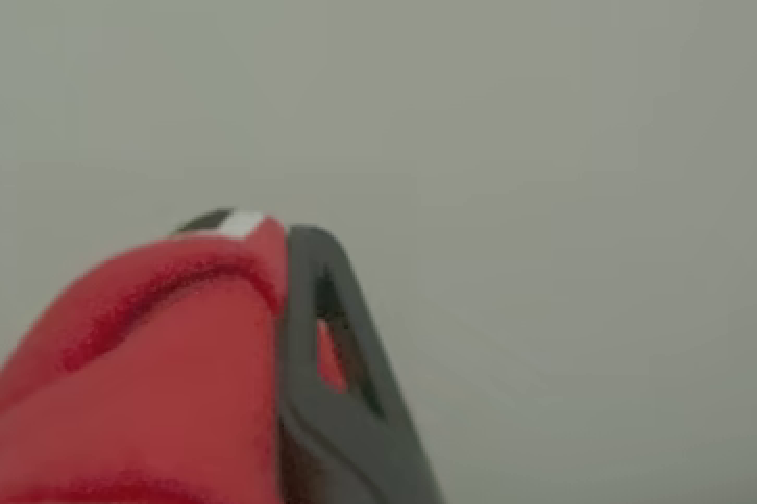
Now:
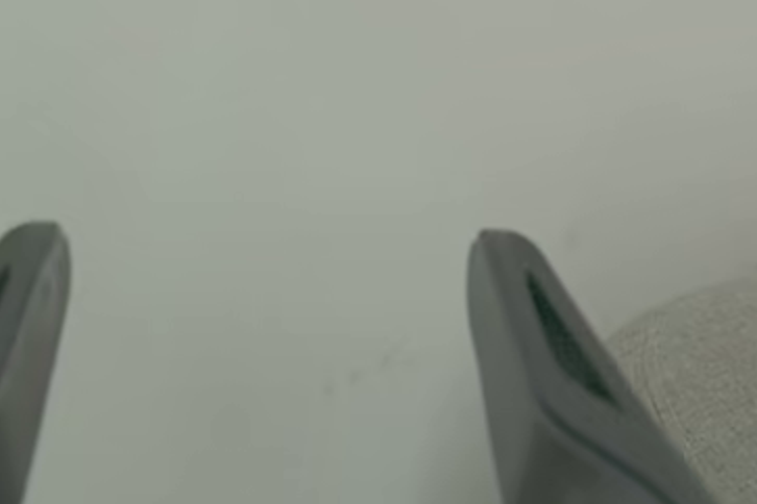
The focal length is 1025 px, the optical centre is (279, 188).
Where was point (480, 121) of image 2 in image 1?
out of view
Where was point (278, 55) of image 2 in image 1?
out of view
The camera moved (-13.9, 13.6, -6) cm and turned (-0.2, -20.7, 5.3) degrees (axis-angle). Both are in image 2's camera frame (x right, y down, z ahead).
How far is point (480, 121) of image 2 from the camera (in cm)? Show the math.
In image 1: out of view, so can't triangulate
Estimated depth ≈ 46.0 cm
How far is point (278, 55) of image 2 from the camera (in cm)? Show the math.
In image 1: out of view, so can't triangulate
Estimated depth ≈ 44.8 cm
